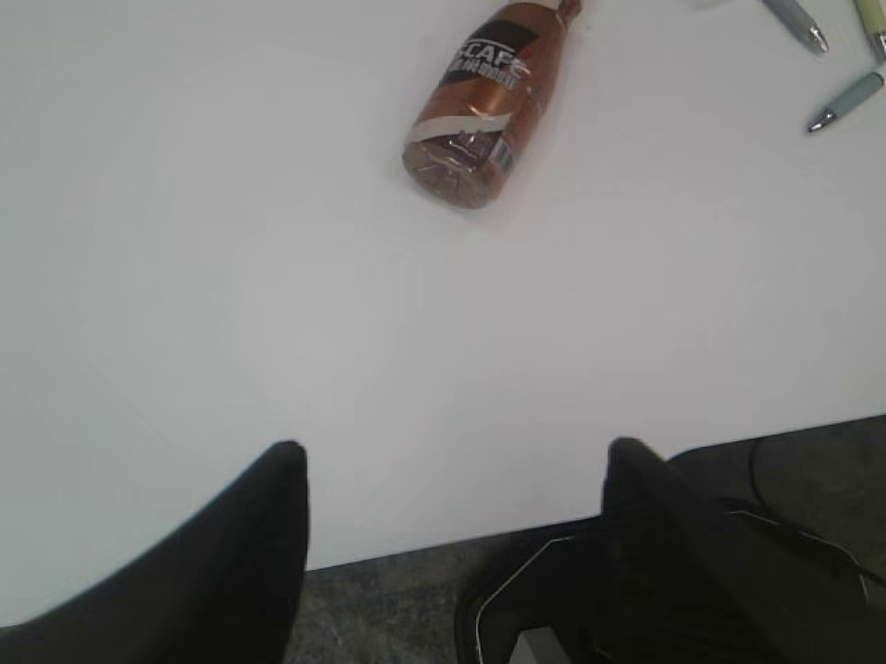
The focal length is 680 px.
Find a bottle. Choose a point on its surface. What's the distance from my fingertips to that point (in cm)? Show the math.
Where the fingertips would meet: pixel (456, 489), depth ≈ 12.0 cm
Bottle: pixel (472, 132), depth ≈ 34.0 cm
Ahead = object depth - fingertip depth = 34.0 - 12.0 = 22.0 cm
Right of the fingertips ≈ 1.2 cm
Down from the fingertips ≈ -12.1 cm
Straight-line distance = √(ahead² + right² + down²) = √(22.0² + 1.2² + (-12.1)²) = 25.1 cm
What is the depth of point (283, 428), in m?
0.362
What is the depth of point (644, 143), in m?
0.405
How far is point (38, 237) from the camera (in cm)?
38.2
